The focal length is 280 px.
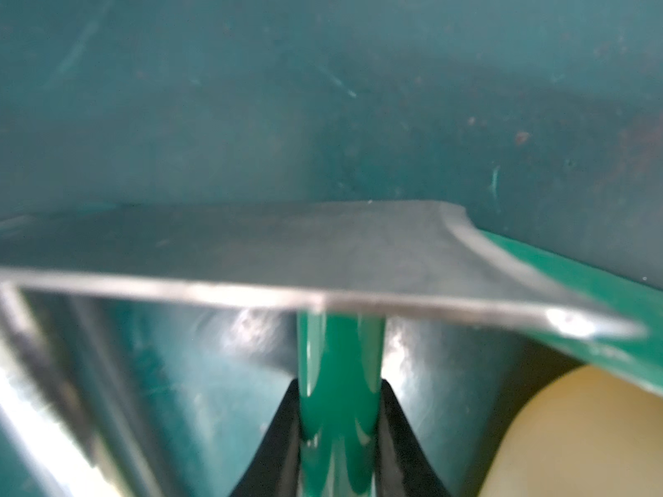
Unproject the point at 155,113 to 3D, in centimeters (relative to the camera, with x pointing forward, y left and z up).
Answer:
(7.7, 4.9, 3.5)

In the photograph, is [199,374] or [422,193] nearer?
[422,193]

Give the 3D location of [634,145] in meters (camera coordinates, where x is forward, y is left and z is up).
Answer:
(0.076, -0.085, 0.027)

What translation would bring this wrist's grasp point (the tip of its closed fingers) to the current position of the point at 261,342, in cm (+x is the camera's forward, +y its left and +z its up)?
(0.2, 2.6, 1.7)

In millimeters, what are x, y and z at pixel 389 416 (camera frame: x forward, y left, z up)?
(76, -16, -43)

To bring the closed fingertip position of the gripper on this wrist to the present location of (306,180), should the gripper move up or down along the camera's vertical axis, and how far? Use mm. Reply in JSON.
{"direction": "up", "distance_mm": 67}

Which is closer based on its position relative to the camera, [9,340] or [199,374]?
[9,340]

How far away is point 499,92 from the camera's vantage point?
0.073 metres

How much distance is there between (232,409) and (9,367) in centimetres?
6.4

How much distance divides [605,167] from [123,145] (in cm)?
13.8

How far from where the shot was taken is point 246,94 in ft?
0.247

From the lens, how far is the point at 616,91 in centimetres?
7.2

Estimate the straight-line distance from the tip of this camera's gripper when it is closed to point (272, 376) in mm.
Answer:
25

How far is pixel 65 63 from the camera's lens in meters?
0.074

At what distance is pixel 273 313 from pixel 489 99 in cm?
8.8

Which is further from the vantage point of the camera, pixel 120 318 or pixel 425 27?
pixel 120 318

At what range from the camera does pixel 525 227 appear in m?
0.084

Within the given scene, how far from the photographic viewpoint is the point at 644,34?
0.068m

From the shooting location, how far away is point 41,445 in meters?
0.086

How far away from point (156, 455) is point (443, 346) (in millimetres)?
119

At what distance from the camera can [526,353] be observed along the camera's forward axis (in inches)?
3.80

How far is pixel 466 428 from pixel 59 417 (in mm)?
135

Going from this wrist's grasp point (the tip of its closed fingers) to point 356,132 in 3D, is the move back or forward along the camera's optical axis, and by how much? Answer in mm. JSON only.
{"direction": "back", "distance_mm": 19}

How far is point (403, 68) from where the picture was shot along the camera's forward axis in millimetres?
72

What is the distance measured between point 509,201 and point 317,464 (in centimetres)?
8.8
